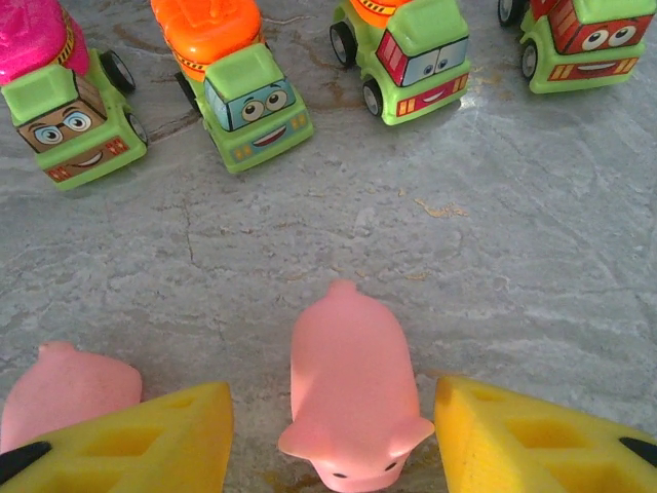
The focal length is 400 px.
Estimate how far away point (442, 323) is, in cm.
11.3
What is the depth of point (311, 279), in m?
0.119
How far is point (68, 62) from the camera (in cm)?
11.1
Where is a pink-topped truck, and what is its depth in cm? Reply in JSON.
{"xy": [65, 87], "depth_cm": 10.6}
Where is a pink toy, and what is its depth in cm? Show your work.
Position in the image: (356, 426)
Edge pixels: (302, 457), (401, 329)
Size in the image = sqrt((401 - 302)^2 + (457 - 329)^2) = 162 px
Actual size ≈ 3.6 cm
Depth = focal length * actual size / size in the image = 400 * 3.6 / 162 = 8.9 cm
